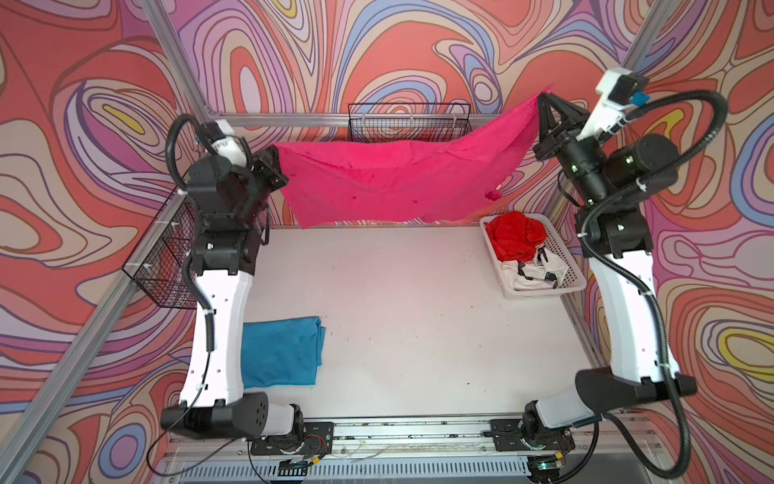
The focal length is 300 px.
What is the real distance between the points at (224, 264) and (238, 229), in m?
0.065
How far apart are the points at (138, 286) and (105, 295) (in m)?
0.054
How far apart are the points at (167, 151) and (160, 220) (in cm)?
46.4
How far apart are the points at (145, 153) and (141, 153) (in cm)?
1.2
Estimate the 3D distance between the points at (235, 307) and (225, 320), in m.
0.023
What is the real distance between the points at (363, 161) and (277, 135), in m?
0.456
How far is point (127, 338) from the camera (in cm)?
63.6
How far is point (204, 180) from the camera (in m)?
0.401
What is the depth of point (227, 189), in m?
0.426
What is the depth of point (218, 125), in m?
0.489
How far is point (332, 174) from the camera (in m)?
0.765
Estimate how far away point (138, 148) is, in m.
0.670
